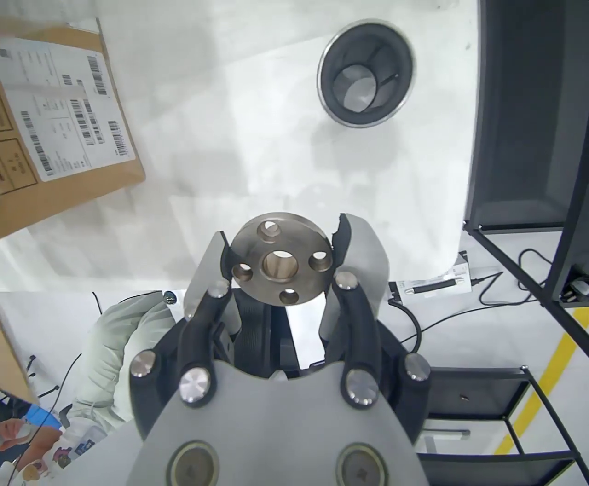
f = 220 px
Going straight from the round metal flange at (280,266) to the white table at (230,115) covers 0.16 m.
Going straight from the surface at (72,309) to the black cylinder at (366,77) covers 2.21 m.
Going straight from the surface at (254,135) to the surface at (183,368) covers 0.20 m.
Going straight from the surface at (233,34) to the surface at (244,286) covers 0.20 m.
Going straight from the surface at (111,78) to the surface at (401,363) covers 0.32 m.
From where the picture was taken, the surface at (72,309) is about 1.52 m away.
